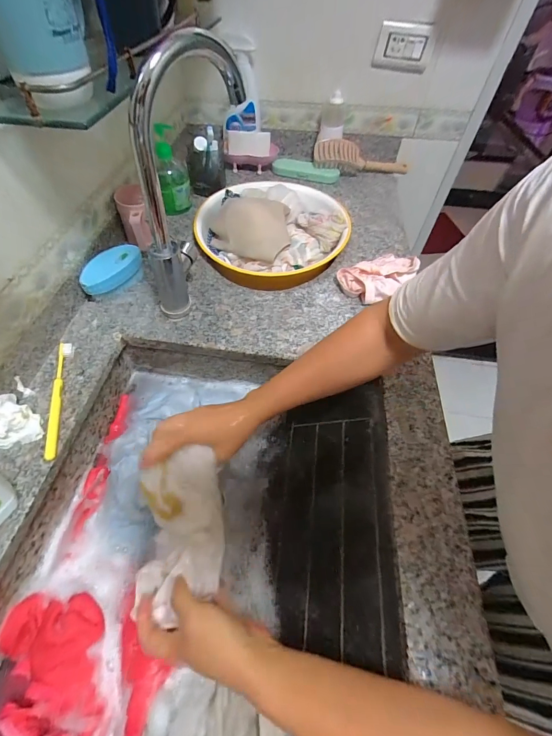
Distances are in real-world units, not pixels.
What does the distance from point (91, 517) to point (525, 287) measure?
1.715ft

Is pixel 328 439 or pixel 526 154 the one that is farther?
pixel 526 154

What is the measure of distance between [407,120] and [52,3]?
2.652ft

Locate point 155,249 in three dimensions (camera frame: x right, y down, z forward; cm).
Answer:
(-16.9, -16.6, 44.3)

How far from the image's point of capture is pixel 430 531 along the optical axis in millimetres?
385

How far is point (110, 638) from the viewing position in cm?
38.1

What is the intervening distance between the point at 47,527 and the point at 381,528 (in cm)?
40.5

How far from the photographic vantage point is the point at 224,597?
420 millimetres

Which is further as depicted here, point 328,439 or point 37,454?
point 328,439

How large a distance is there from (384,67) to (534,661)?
3.330 ft

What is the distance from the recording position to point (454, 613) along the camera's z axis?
34.8 centimetres

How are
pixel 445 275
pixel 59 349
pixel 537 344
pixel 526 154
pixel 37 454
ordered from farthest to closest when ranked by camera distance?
pixel 526 154, pixel 59 349, pixel 37 454, pixel 445 275, pixel 537 344

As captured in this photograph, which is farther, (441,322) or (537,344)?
(441,322)

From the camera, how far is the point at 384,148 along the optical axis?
0.866 meters

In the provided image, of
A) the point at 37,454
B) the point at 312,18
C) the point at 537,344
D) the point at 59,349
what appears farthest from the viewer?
the point at 312,18

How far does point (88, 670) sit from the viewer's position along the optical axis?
35.8 centimetres

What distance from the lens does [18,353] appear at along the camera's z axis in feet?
1.372

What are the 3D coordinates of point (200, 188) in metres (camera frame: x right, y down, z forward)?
(-0.177, -0.418, 0.733)

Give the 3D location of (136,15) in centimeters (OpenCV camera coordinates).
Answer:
(-18.4, -46.3, 39.4)

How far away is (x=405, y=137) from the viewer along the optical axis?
0.822 meters

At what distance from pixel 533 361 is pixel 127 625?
47.0 centimetres

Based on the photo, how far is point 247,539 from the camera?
0.461 metres

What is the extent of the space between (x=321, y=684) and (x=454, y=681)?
122 millimetres
